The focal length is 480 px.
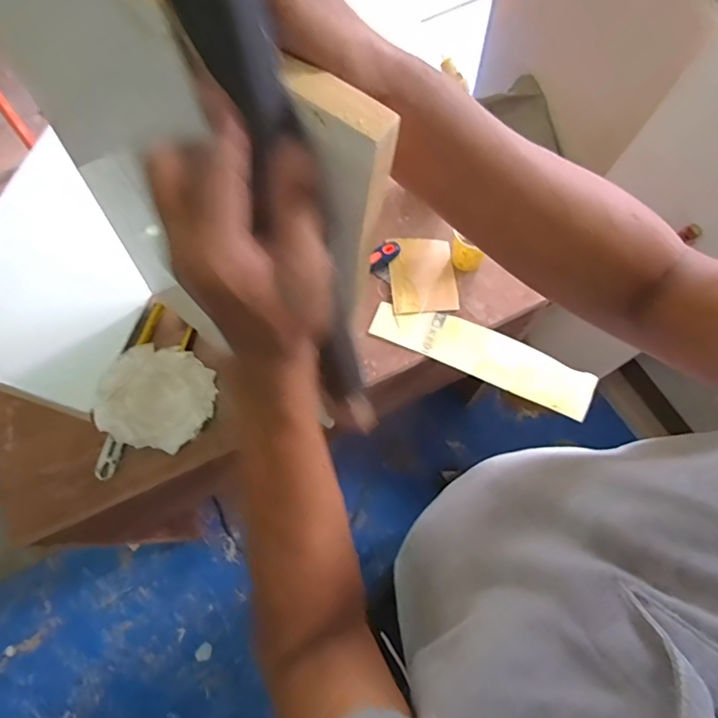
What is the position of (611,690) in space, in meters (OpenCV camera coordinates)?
(0.099, 0.130, 0.190)

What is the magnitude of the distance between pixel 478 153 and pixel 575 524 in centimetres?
22.7

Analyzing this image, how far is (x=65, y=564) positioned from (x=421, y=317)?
4.355 ft

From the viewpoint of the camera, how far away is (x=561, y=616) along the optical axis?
235 millimetres

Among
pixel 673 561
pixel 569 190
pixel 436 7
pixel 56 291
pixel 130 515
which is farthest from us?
pixel 436 7

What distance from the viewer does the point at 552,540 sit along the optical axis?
0.286 metres

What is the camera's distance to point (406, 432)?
1.475m

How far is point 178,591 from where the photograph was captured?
1.408 metres

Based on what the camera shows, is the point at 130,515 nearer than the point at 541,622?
No

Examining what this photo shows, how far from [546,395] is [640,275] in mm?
508

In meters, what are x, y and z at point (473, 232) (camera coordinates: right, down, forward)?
(0.079, -0.088, 0.337)

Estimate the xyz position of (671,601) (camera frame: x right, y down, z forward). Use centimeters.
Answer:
(13.0, 10.1, 20.2)

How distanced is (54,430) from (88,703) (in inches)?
39.54

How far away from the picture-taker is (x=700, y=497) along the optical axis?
0.738 ft

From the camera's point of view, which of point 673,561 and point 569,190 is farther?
point 569,190

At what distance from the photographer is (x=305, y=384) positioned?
0.999ft

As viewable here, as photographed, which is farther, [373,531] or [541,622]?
[373,531]

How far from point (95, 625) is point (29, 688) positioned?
0.226 metres

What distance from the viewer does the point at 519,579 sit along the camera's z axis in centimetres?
28.3

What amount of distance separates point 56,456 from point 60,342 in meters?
0.191

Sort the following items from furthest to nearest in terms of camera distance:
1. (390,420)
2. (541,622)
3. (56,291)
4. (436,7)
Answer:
1. (436,7)
2. (390,420)
3. (56,291)
4. (541,622)

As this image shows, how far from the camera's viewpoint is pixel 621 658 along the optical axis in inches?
7.71

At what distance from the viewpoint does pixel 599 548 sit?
25.3 cm
